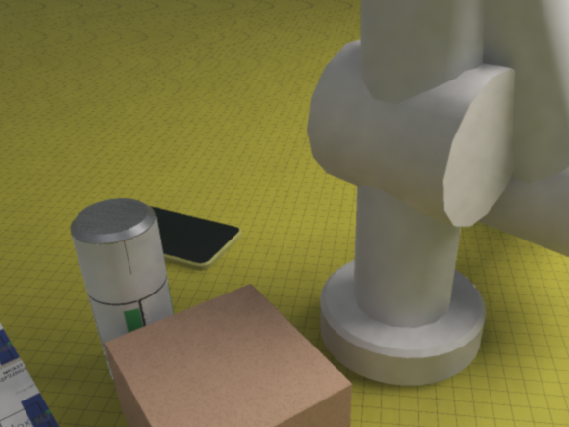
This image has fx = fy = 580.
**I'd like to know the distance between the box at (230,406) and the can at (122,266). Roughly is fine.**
It comes to 0.11 metres.

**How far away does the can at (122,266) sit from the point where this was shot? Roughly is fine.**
About 0.37 metres from the camera.

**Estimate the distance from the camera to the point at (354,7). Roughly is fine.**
Depth: 1.56 metres.

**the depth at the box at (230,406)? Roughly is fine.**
Around 0.32 metres.

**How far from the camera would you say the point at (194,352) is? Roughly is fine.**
About 0.36 metres.

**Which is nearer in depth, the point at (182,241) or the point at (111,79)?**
I'd say the point at (182,241).

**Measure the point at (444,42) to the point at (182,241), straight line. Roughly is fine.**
My estimate is 0.35 metres.

